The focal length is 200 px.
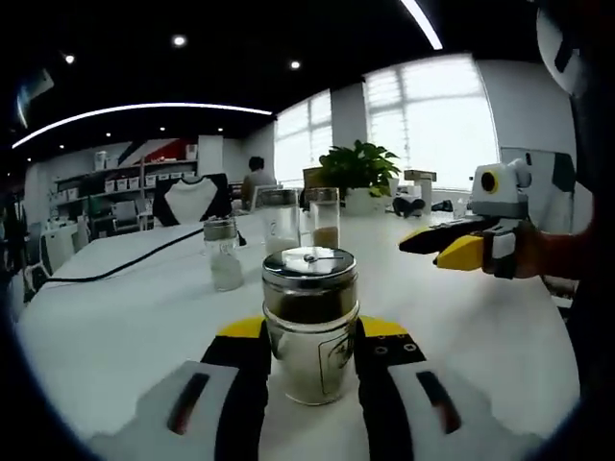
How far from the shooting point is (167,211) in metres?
0.874

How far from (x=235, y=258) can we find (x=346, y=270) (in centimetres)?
19.2

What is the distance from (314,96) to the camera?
3.109 metres

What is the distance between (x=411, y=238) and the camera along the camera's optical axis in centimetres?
18.9

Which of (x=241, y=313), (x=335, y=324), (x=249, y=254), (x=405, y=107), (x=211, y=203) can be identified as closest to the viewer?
(x=335, y=324)

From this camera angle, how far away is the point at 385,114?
7.489ft

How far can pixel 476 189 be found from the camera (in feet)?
0.617

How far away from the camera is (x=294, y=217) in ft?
0.945

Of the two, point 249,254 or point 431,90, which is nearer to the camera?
point 249,254

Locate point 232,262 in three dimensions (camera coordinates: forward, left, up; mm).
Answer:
(232, 101, -41)

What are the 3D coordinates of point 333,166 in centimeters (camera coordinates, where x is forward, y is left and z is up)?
(96.3, -9.9, 30.8)

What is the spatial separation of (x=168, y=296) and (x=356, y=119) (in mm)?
3026

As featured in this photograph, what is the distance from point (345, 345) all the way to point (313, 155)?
356.8 centimetres

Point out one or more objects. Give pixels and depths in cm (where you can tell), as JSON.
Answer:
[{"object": "potted plant", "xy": [360, 168], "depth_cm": 88.6}, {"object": "black cable", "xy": [145, 255]}, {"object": "white table", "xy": [135, 327]}, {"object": "seasoning bottle", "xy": [309, 288], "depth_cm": 7.4}]

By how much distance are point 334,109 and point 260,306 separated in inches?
130.20

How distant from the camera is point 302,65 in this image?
248.8 cm

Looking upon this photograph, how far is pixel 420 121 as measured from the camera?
6.448ft
